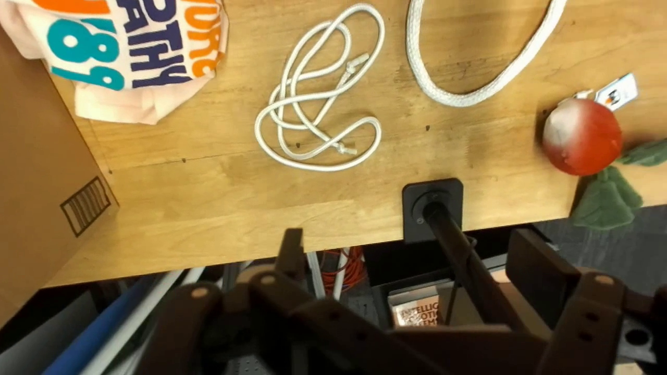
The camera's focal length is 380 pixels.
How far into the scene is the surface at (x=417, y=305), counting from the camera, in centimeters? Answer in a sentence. In camera coordinates, the surface at (x=417, y=305) has a depth of 99.9 cm.
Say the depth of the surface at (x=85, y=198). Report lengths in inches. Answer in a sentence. The range from the camera to the surface at (x=85, y=198) is 15.9 in.
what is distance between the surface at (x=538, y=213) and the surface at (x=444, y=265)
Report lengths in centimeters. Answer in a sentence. Between the surface at (x=538, y=213) and the surface at (x=444, y=265), the distance is 55.7 cm.
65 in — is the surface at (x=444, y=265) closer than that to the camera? Yes.
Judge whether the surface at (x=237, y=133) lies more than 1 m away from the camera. No.
